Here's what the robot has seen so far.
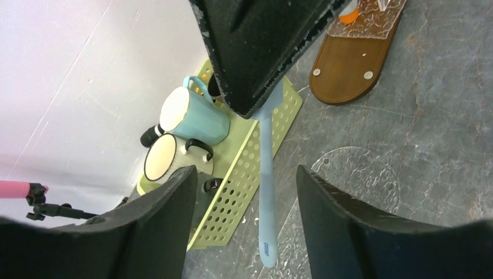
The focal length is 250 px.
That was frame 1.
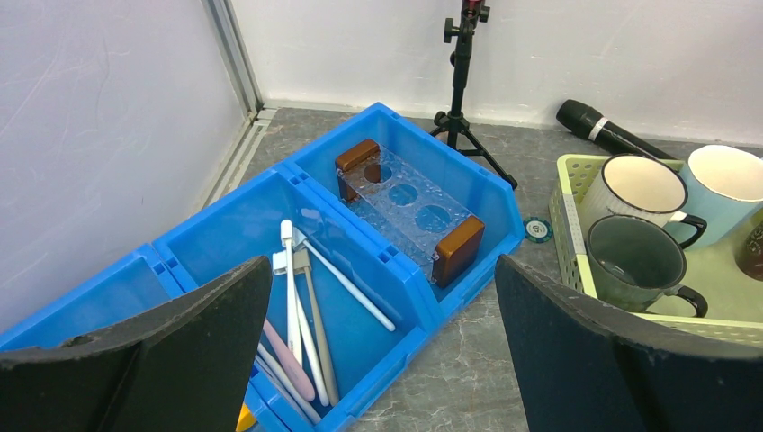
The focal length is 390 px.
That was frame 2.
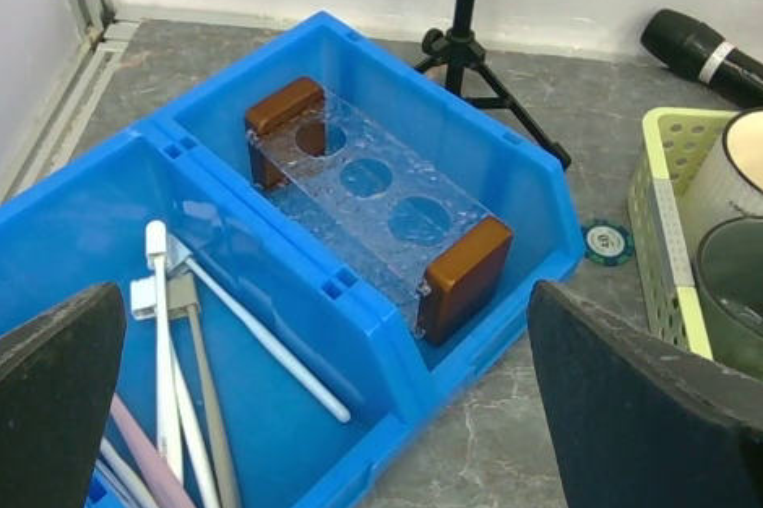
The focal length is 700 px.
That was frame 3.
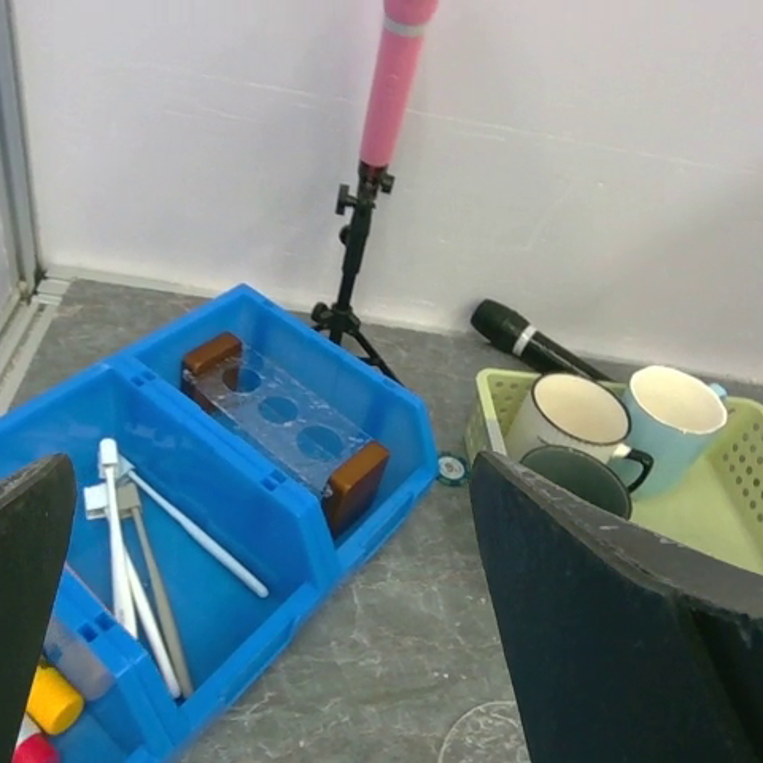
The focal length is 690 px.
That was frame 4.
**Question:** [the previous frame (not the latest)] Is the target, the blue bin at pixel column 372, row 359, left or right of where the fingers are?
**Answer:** right

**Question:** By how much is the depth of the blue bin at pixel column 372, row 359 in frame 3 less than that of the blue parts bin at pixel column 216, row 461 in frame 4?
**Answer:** 14.3 cm

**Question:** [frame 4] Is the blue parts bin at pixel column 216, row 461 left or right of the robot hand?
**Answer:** left

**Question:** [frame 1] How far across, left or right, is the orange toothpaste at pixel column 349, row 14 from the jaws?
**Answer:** right: 14.5 cm

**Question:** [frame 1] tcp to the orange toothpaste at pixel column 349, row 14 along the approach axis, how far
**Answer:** 28.5 cm

